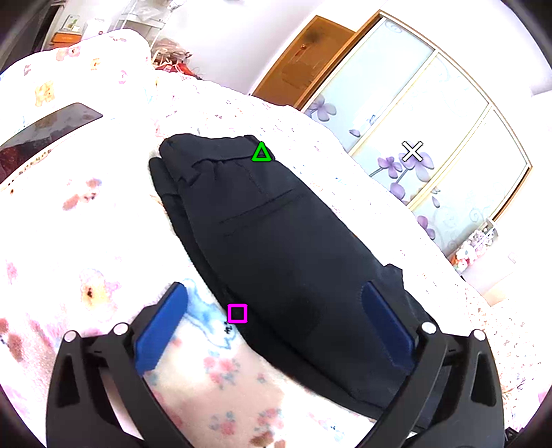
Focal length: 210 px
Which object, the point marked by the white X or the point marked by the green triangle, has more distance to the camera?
The point marked by the white X.
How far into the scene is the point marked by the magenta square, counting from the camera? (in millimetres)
118 mm.
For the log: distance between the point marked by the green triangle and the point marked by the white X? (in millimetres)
2119 mm.
